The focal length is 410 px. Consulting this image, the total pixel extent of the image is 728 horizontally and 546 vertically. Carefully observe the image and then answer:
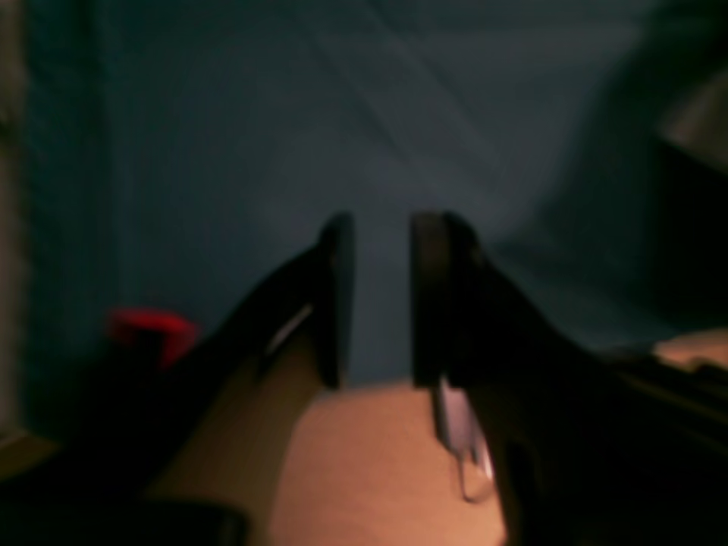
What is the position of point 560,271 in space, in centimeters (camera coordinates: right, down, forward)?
(10.3, -0.1, 20.9)

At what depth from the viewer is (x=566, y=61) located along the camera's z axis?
8.05 inches

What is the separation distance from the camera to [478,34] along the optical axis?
0.203 m

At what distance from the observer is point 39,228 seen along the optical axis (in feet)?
0.667

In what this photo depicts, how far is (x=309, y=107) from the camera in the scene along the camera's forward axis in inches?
8.01

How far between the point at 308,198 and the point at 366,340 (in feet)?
0.249

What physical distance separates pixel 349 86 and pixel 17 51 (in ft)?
0.502

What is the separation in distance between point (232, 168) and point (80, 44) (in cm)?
8.9

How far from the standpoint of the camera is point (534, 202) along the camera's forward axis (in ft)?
0.679

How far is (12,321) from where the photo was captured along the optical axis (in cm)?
20.4

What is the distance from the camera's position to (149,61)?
20.2 centimetres

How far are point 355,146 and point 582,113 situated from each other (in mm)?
119

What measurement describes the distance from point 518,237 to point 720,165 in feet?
0.377

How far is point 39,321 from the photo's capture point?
204mm

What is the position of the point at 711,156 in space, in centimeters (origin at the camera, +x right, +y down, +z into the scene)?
(18.2, -6.1, 20.0)

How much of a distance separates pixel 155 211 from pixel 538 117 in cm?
19.5

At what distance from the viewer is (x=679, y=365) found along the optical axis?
0.211 metres

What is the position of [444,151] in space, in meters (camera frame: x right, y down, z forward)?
(0.041, -0.061, 0.205)
